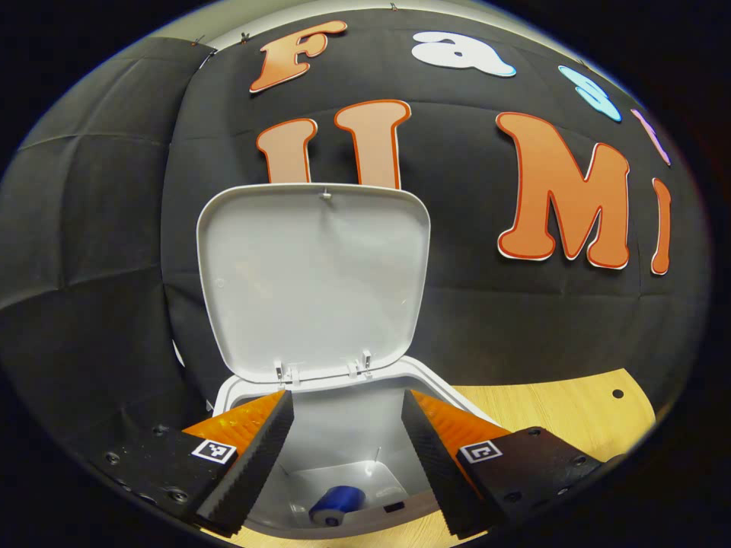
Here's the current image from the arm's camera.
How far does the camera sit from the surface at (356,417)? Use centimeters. 28.0 cm
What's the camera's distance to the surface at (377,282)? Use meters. 0.239 m
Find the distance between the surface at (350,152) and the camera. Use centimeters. 40.8 cm
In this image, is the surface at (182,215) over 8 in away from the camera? yes
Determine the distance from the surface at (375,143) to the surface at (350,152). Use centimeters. 6.0 cm
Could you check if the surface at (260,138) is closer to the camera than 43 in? yes
